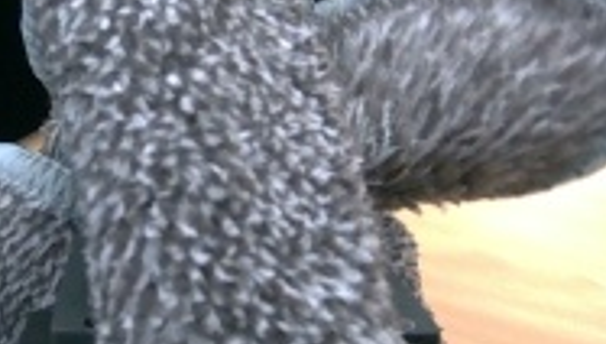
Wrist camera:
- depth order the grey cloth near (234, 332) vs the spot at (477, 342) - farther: spot at (477, 342)
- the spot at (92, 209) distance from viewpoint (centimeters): 7
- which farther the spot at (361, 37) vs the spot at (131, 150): spot at (361, 37)
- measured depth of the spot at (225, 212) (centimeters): 7
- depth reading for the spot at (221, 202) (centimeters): 7
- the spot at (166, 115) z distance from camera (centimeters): 7
